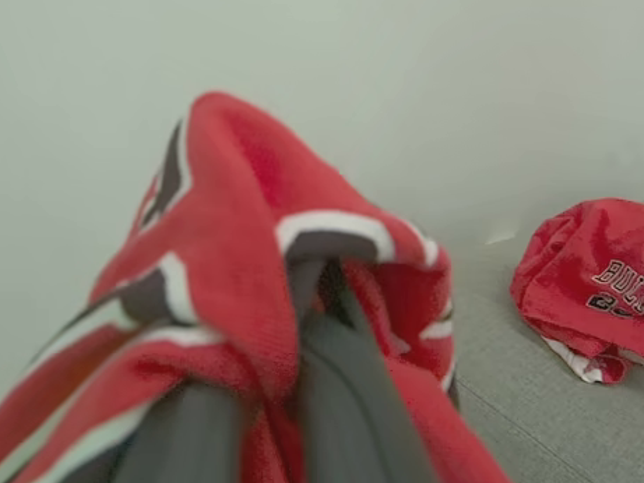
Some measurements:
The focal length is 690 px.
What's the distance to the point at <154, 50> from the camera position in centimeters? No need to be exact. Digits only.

62

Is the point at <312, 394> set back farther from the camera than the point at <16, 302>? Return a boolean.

False

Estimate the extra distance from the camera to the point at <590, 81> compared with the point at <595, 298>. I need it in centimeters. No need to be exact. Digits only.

56

